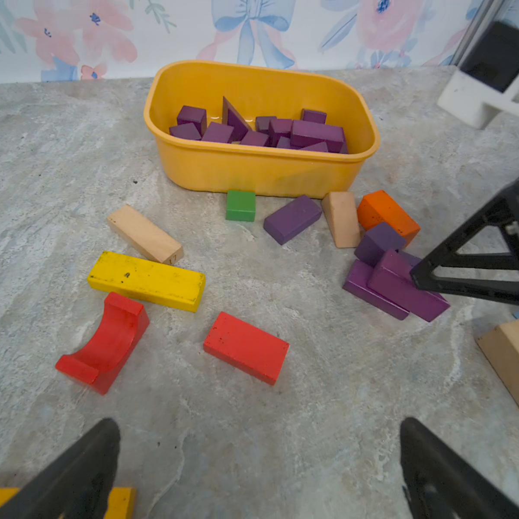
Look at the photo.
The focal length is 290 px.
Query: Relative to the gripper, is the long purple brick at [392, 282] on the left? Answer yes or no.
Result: No
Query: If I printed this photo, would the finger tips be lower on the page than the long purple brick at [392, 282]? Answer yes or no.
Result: Yes
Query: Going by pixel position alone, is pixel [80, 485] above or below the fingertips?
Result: Below
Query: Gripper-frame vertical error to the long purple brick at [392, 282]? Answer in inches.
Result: Down: 1.5 in
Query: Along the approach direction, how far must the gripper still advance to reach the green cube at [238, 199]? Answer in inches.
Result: 9.4 in
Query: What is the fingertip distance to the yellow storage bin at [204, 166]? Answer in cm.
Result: 24.5 cm
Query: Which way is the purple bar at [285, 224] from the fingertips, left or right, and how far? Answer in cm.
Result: Right: 2.5 cm
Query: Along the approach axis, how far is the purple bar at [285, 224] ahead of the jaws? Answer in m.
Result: 0.216 m
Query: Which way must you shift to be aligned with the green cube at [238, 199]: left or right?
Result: Left
